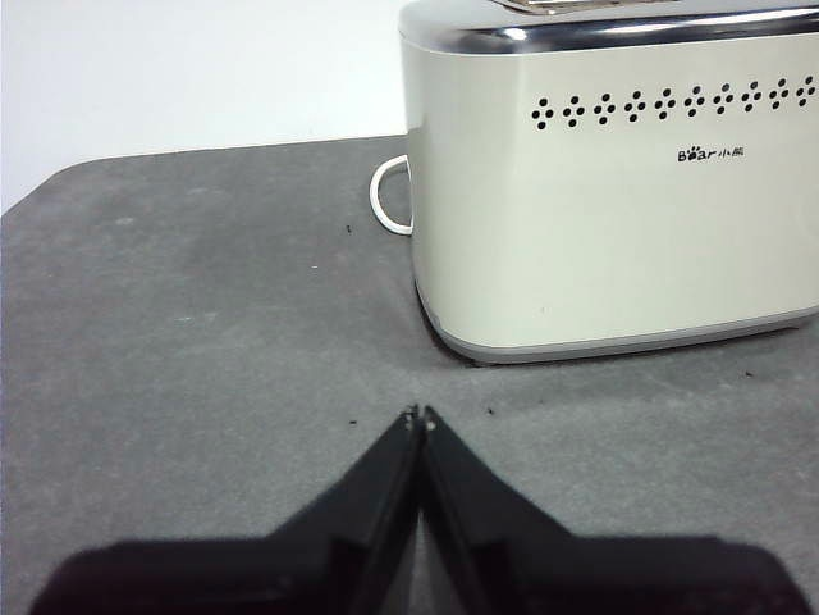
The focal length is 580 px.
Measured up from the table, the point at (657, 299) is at 0.043 m.
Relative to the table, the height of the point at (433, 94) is 0.153 m.
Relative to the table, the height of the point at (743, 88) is 0.150 m.
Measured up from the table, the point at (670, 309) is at 0.036 m.
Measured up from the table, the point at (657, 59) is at 0.165 m.
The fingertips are 0.121 m off the table.
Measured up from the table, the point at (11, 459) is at 0.000 m.
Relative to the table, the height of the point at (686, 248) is 0.073 m.
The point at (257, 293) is 0.000 m above the table.
